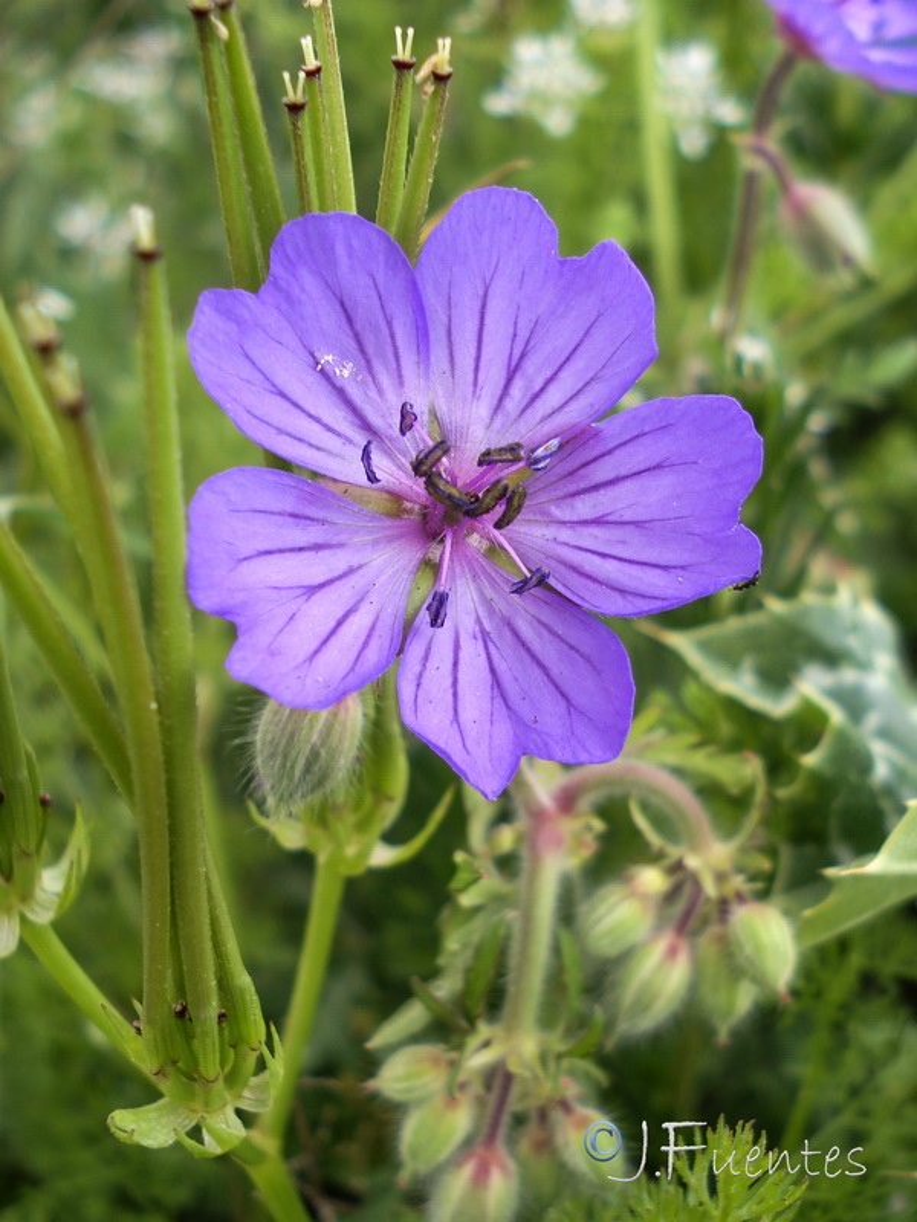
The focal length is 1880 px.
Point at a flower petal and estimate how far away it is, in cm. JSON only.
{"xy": [524, 324], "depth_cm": 11.4}
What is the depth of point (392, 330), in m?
0.112
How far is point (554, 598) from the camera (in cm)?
11.4
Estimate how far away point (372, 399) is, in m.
0.115
